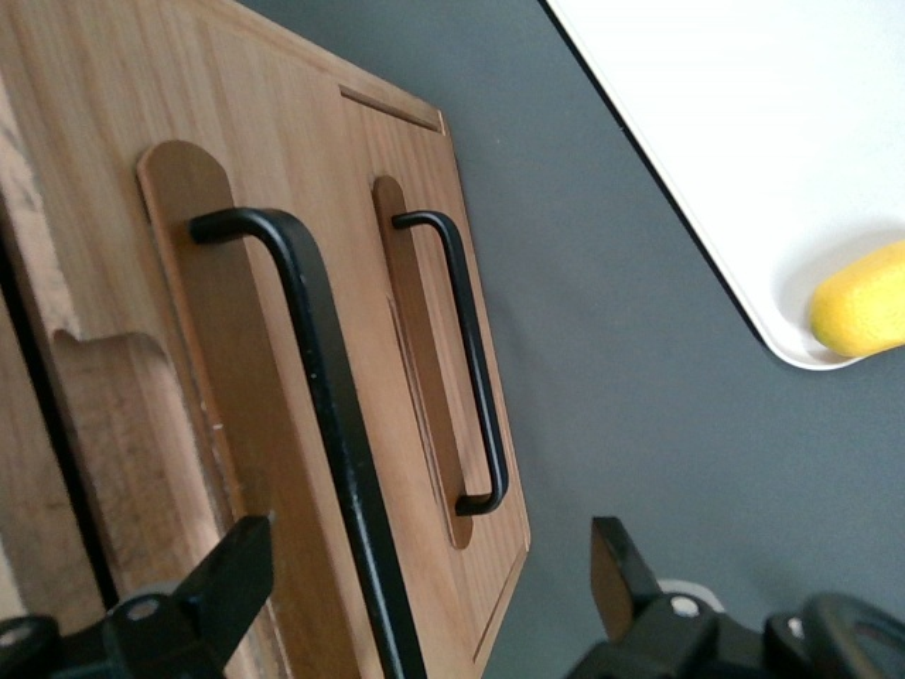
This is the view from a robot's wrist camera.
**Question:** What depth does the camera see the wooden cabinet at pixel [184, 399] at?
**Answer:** About 138 mm from the camera.

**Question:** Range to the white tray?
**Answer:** Maybe 325 mm.

